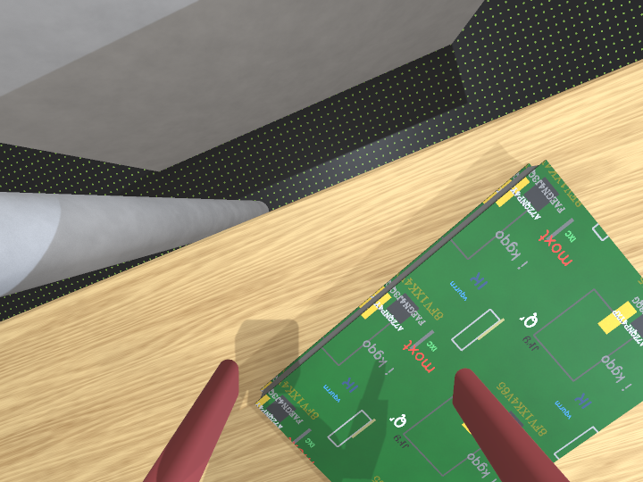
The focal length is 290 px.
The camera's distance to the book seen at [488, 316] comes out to 0.192 m.
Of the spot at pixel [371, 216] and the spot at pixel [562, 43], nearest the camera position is the spot at pixel [371, 216].
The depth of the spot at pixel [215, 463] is 0.232 m.
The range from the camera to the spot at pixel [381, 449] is 0.207 m.
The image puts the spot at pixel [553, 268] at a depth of 0.186 m.
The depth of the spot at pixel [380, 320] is 0.195 m.
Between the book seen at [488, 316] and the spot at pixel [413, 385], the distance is 0.068 m.
